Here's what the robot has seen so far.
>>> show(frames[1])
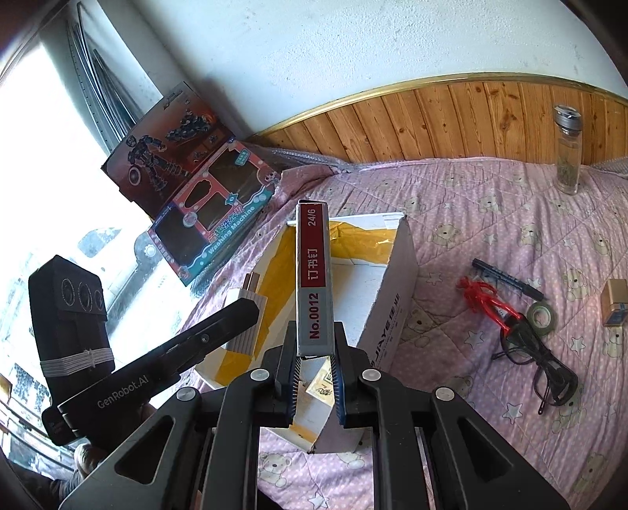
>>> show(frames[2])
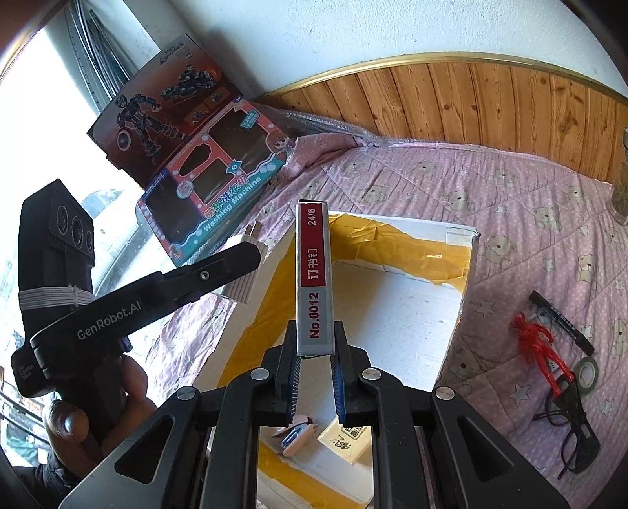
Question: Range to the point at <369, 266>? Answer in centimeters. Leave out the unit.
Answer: 35.8

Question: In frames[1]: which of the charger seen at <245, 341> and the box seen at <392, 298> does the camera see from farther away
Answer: box

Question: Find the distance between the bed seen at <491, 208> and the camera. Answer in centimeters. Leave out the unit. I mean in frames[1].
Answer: 37.4

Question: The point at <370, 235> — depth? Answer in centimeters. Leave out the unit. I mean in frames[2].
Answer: 29.1

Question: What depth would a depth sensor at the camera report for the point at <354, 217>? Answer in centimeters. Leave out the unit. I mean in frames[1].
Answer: 35.6

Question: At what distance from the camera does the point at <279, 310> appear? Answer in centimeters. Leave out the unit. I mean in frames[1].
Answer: 43.9

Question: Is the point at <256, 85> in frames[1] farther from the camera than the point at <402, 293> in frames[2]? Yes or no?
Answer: yes

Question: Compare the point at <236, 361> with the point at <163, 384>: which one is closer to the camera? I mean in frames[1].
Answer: point at <163, 384>

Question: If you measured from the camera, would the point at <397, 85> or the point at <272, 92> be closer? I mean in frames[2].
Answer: point at <397, 85>

